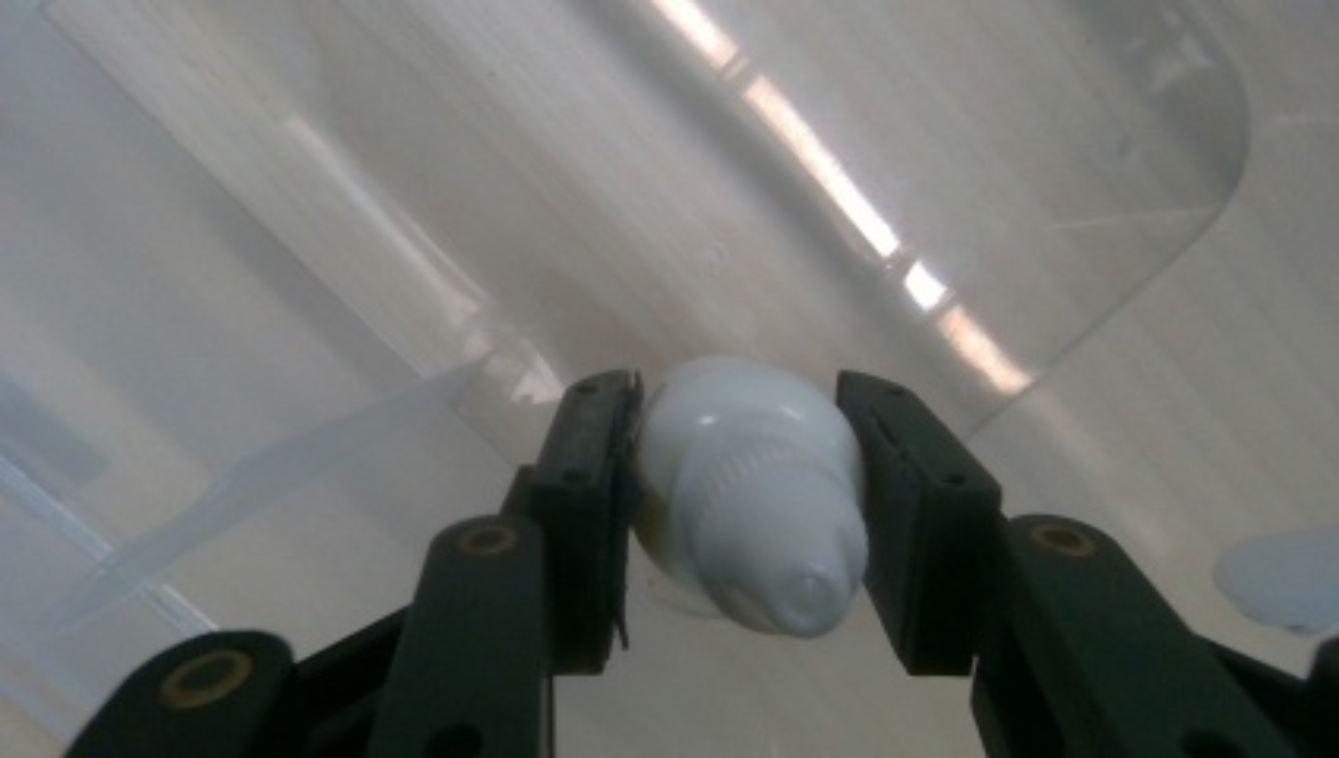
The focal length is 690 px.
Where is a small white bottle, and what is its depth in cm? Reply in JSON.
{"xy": [753, 487], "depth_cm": 7.5}
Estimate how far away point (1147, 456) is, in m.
0.166
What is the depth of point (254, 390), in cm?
16.4
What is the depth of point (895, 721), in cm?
18.2
